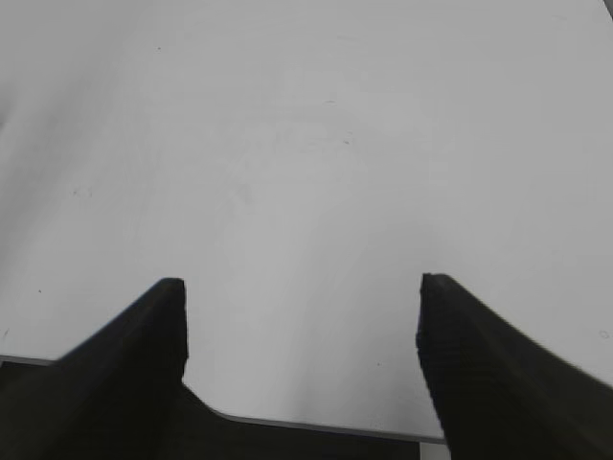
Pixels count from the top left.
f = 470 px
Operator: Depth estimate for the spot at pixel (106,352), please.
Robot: around 8.3 centimetres
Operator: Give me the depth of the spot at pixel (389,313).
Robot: around 35.5 centimetres
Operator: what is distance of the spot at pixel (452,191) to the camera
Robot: around 42.2 centimetres
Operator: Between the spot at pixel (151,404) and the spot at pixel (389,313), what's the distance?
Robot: around 27.7 centimetres
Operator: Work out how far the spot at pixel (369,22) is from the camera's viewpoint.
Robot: around 57.7 centimetres
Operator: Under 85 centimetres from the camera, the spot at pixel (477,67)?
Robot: yes
